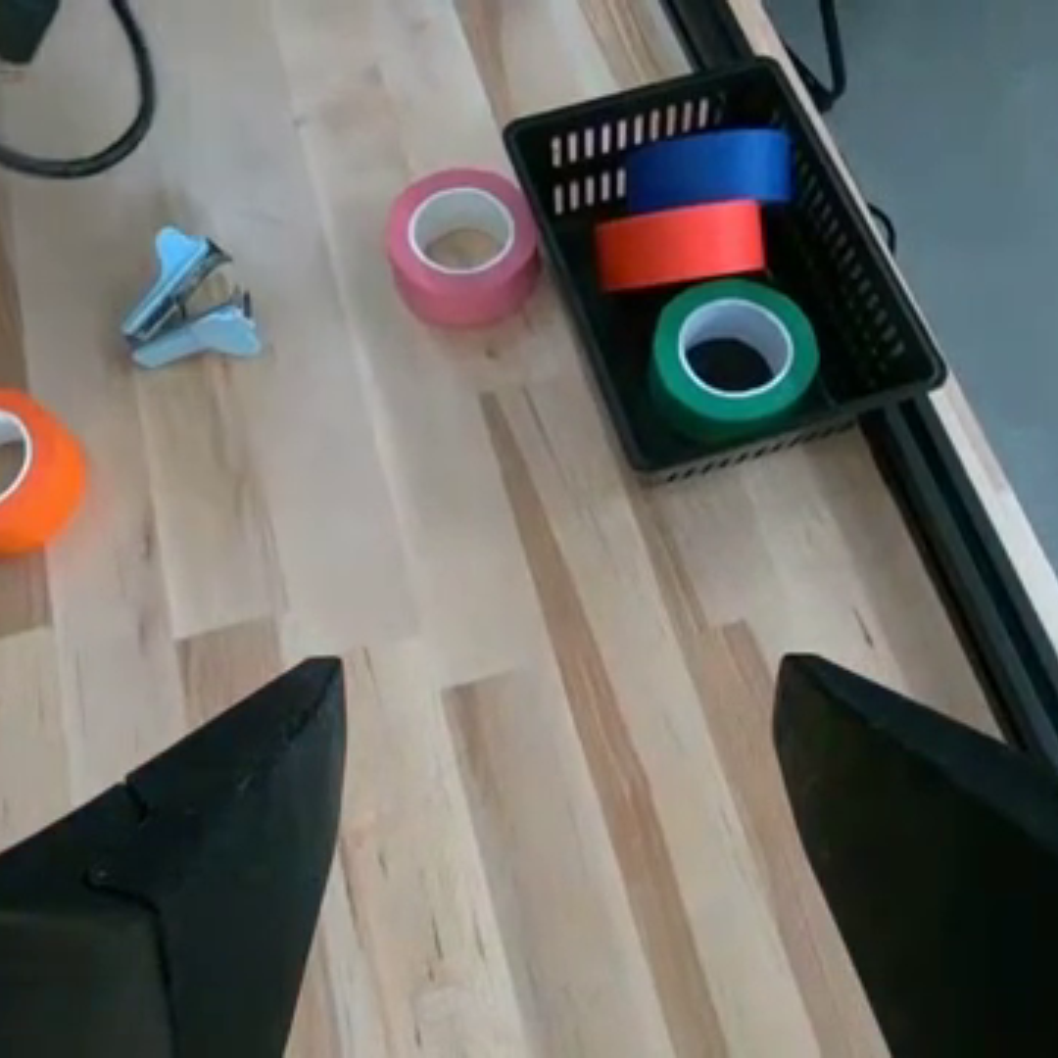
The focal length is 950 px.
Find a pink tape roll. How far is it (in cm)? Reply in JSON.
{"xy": [462, 201], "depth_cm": 39.5}
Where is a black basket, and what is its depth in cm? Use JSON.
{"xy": [568, 145], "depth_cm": 37.7}
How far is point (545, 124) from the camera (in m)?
0.365
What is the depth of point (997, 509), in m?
0.347
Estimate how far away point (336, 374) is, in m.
0.391
